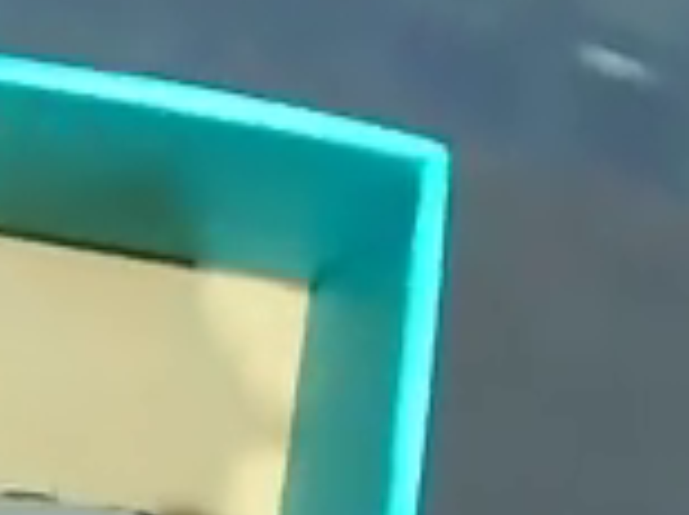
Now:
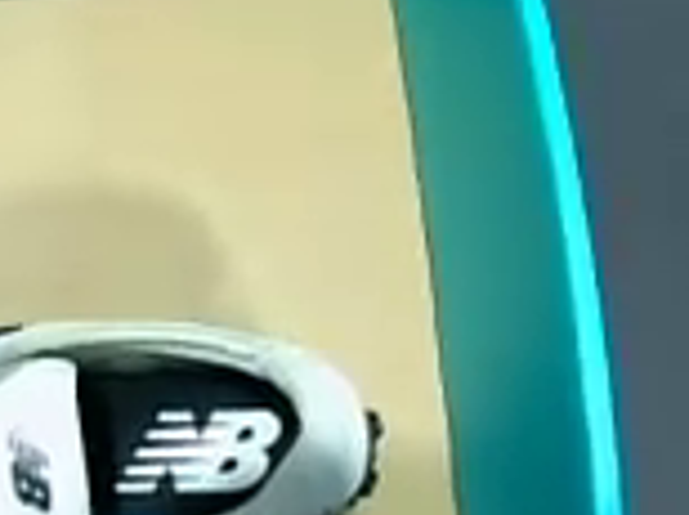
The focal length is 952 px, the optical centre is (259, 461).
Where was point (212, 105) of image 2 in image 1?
[70, 415]
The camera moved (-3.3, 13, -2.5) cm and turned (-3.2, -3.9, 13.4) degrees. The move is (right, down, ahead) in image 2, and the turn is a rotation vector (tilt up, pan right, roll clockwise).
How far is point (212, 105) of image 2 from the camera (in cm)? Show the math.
Same point in image 1: (70, 415)
Lens distortion: too large to triangulate
Depth by eye ≈ 38.9 cm
